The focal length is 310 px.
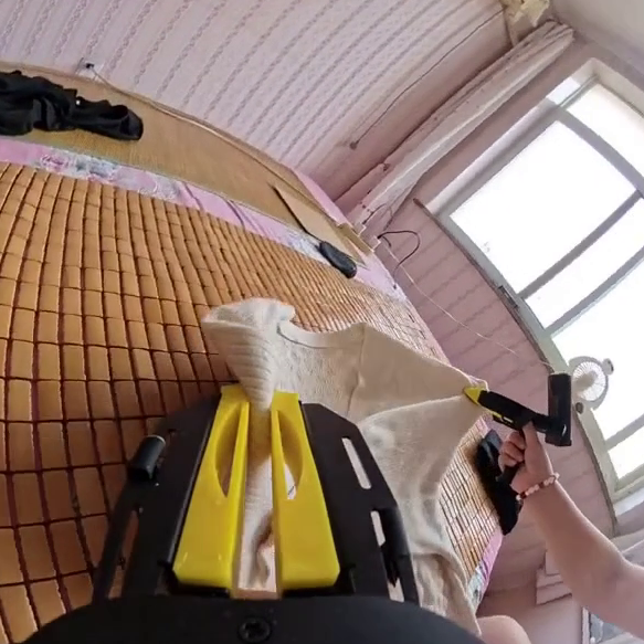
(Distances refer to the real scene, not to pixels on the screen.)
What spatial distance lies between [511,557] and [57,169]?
3.192 meters

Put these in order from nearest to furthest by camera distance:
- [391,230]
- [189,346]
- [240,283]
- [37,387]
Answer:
[37,387] < [189,346] < [240,283] < [391,230]

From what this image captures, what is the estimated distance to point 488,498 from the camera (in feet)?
3.029

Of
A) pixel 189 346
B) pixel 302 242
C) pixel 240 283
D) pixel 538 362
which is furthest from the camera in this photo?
pixel 538 362

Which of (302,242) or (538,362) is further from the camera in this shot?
(538,362)

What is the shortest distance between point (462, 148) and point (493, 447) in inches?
97.44

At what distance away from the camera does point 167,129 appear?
116.9cm

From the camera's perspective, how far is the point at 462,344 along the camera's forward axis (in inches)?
90.59

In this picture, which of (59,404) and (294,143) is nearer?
(59,404)

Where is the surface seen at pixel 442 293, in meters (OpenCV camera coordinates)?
(0.969, -0.253, 2.468)

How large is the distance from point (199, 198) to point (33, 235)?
54.0 centimetres

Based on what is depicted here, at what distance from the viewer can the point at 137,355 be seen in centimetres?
36.7

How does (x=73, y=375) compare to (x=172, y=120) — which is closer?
(x=73, y=375)

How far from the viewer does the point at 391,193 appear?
256.8 centimetres

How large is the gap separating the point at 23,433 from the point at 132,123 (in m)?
1.114

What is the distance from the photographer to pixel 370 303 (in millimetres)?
1283

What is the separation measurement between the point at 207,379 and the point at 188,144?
3.973 feet

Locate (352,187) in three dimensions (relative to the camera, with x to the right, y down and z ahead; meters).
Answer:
(0.307, -1.235, 2.785)

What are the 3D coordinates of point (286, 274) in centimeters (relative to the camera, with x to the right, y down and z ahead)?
(-9.7, -13.5, 88.0)

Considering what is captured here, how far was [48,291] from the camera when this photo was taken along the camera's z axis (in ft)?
1.054

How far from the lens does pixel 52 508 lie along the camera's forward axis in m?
0.176

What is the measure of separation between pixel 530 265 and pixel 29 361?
114.25 inches

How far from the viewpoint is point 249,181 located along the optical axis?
1.297 metres
